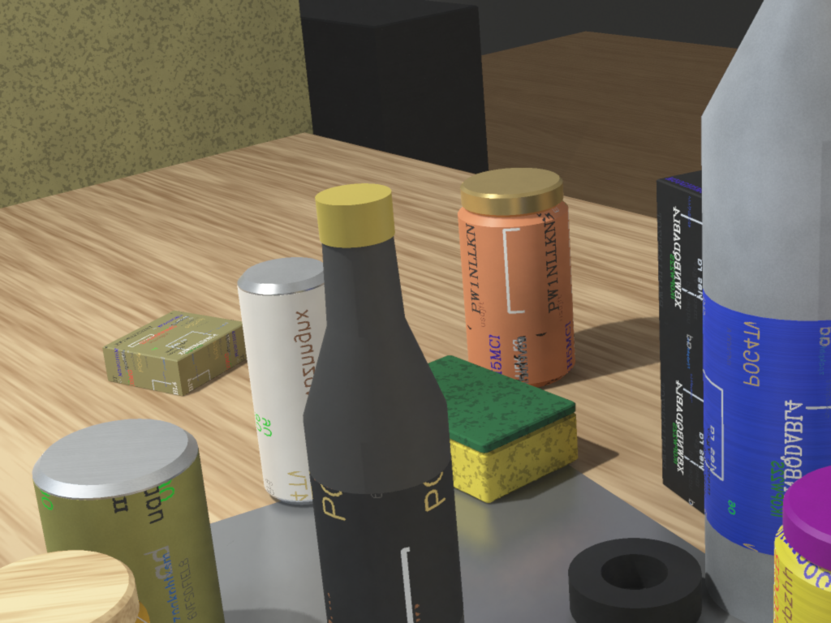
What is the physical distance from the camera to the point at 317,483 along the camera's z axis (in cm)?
57.2

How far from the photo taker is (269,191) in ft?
4.710

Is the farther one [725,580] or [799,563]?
[725,580]

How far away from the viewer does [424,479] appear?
56.3 cm

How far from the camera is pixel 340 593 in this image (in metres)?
0.583

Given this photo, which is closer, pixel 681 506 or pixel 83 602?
pixel 83 602

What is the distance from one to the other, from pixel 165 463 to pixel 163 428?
3.7 cm

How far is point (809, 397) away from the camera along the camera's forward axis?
598 mm

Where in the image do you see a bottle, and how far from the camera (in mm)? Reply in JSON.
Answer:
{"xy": [377, 433], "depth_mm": 550}

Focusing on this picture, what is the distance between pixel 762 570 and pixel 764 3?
0.831 ft

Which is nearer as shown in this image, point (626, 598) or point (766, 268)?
point (766, 268)

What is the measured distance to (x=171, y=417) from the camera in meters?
0.925

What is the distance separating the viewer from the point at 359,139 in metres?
3.184

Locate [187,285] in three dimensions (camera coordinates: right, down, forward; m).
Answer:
(-0.193, -0.022, 1.177)

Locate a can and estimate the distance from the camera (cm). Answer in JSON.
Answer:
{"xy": [282, 364], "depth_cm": 76.1}

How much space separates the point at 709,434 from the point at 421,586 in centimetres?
16.0

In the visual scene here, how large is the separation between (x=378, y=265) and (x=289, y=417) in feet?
0.815

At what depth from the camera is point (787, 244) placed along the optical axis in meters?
0.576

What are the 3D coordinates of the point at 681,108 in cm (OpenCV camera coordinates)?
(99.5, -76.1, 522.2)
